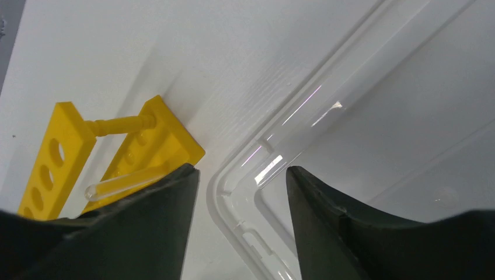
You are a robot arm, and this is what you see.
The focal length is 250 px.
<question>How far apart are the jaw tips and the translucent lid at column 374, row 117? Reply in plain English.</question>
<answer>It measures 9.3 centimeters.</answer>
